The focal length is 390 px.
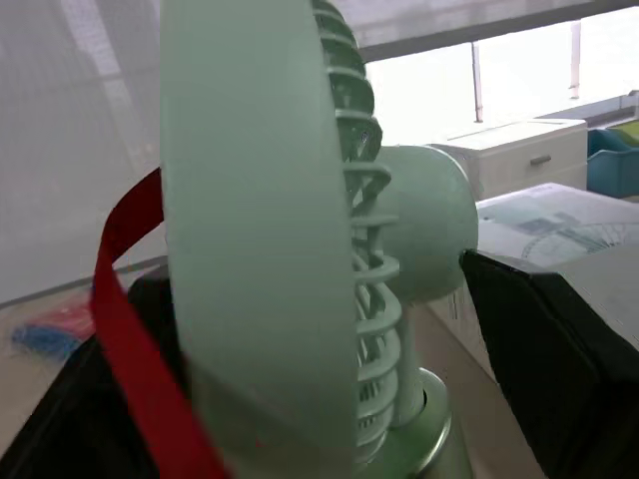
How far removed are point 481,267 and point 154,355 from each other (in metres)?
0.072

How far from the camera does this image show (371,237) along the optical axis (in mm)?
72

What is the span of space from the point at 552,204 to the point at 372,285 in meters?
0.324

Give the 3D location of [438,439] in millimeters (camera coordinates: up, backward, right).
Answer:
(-66, -128, 39)

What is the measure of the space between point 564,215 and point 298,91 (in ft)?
1.038

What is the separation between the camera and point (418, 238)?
0.099 m

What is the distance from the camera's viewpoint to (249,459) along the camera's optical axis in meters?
0.064

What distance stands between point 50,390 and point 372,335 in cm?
5.3

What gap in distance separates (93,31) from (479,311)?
733 millimetres

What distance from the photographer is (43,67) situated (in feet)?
1.967

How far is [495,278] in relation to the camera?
0.273 feet

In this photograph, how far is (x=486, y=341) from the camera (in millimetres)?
91

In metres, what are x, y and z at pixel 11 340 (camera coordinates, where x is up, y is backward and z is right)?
(-0.124, -0.470, -0.375)

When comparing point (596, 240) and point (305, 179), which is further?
point (596, 240)

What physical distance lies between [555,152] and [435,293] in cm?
49.9

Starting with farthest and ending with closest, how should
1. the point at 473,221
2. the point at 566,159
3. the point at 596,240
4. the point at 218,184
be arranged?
the point at 566,159 → the point at 596,240 → the point at 473,221 → the point at 218,184

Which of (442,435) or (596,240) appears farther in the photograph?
(596,240)

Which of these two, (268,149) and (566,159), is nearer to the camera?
(268,149)

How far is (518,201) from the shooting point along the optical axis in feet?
1.160

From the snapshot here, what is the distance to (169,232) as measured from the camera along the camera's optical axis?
55 millimetres

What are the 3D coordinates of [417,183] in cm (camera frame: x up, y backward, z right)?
(1.4, -10.0, 2.5)

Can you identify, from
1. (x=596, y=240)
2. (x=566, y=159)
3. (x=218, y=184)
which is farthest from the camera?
(x=566, y=159)

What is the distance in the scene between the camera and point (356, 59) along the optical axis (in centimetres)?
7.6
